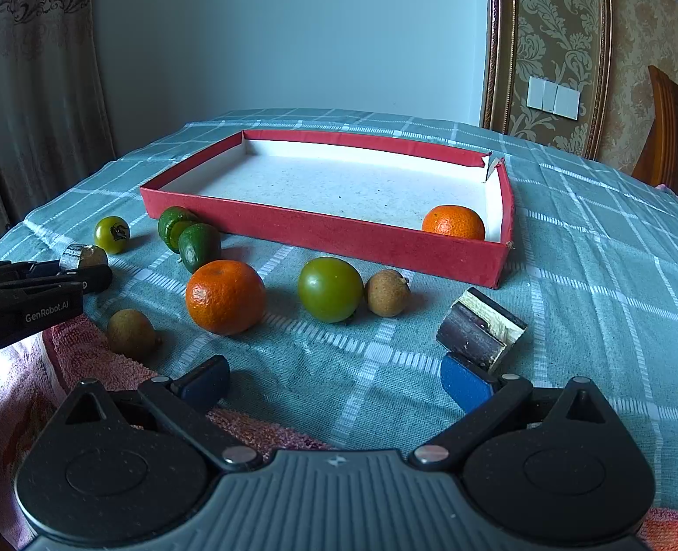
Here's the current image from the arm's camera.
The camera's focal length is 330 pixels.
Give the depth of the spot at (109, 255) relative to the camera. In centimeters, please.
Roughly 23.6 cm
From this vantage point, how far off is the spot at (465, 86)? In centimeters, please.
Roughly 74.9 cm
Need to know how much deeper the spot at (232, 33) is than the spot at (152, 195). In centimeters, please.
Roughly 46.1 cm
Find the difference in distance from the camera, the spot at (193, 67) versus the spot at (393, 124). In centimeters, please.
Roughly 22.7 cm
How far away does the spot at (570, 342) sit from the point where this was shot? In centimeters, please.
Roughly 15.9 cm
